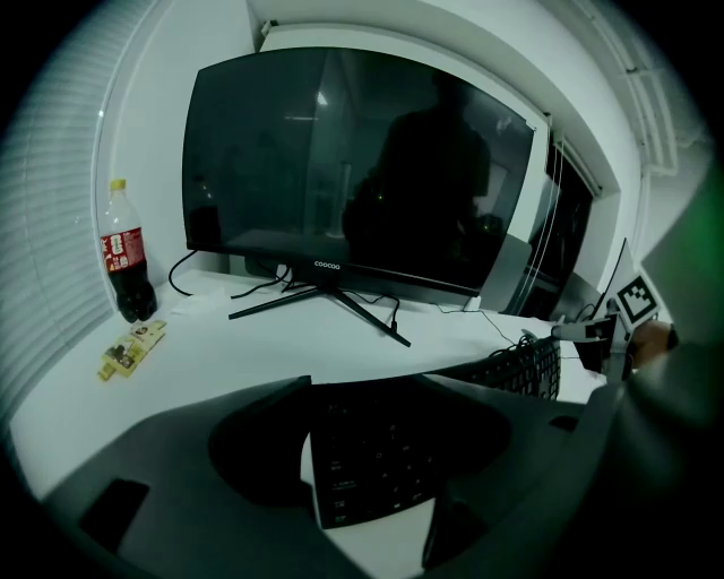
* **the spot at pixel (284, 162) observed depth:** 20 centimetres.
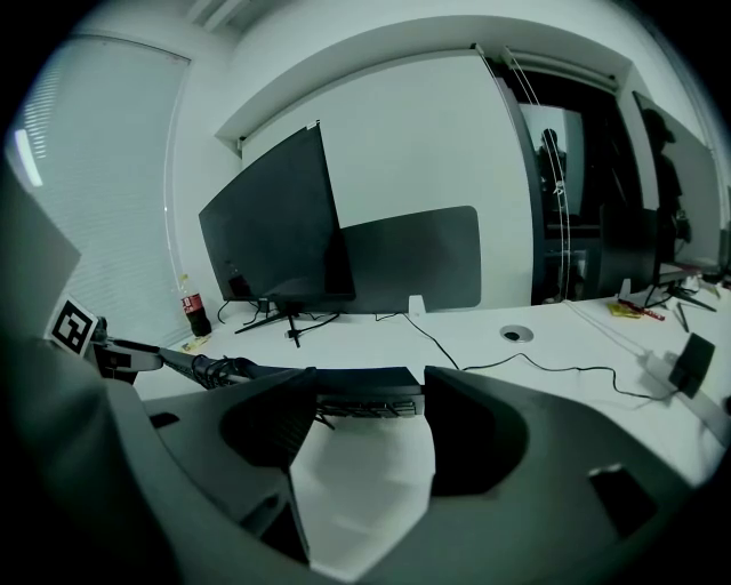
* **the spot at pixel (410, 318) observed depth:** 43 centimetres.
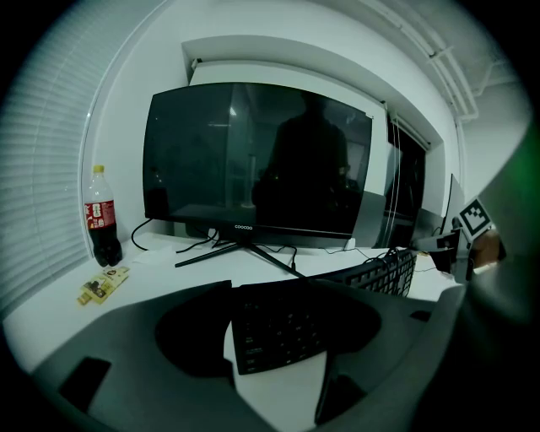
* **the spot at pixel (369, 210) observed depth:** 44 centimetres.
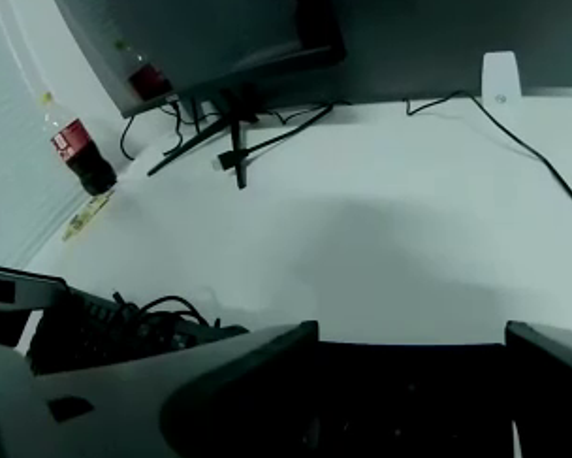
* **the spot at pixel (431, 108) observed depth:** 27 centimetres.
